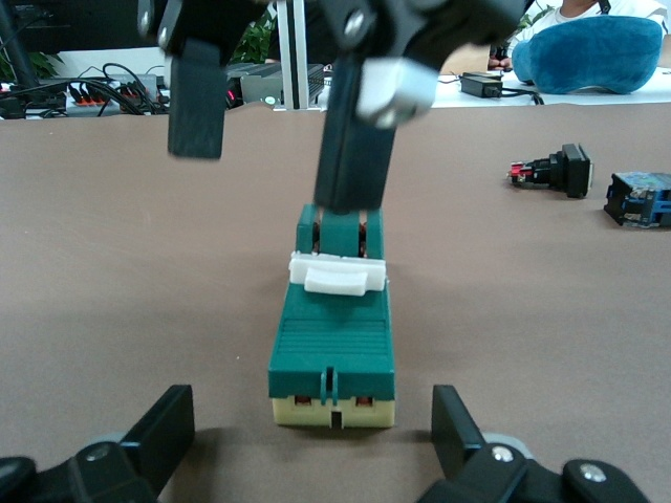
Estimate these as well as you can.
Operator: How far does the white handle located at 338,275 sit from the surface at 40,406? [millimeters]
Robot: Estimated: 129 millimeters.
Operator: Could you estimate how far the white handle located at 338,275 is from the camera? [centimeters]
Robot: Close to 15.6 centimeters.
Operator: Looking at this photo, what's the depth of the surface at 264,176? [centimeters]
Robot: Depth: 39.8 centimeters.
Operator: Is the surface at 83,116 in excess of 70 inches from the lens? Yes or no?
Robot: No.
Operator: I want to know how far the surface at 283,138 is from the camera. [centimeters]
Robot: 52.6 centimeters from the camera.
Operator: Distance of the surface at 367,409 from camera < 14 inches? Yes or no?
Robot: Yes.
